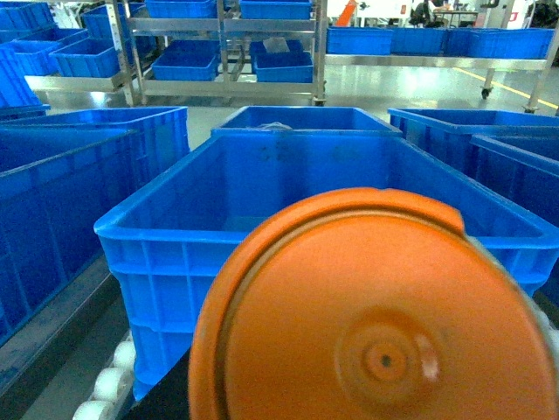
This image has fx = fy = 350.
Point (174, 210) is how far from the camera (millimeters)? 364
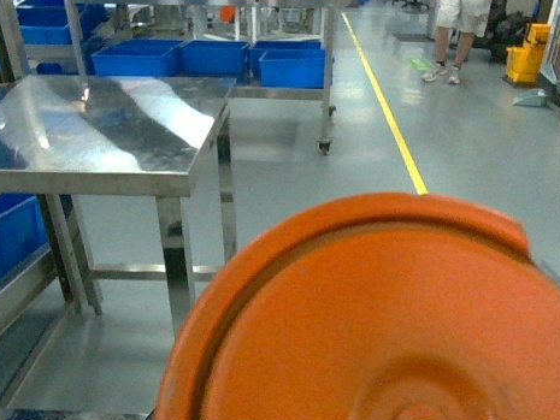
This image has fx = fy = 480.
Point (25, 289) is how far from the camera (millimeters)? 1372
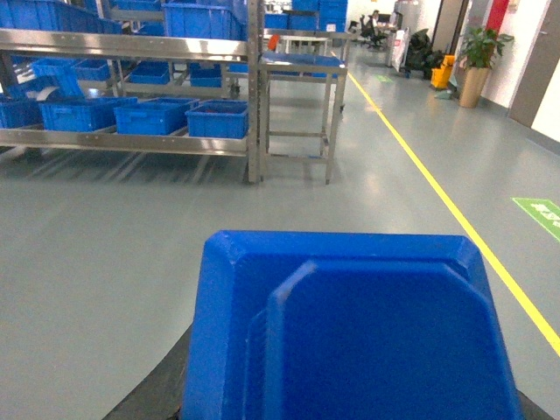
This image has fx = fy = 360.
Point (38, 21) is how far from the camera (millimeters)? 1854
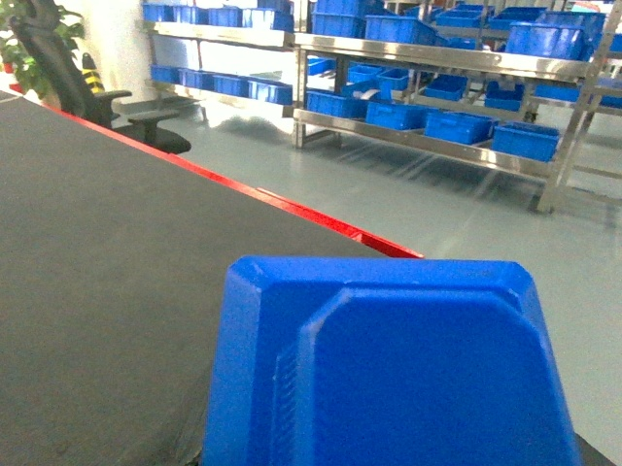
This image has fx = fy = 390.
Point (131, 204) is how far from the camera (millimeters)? 628
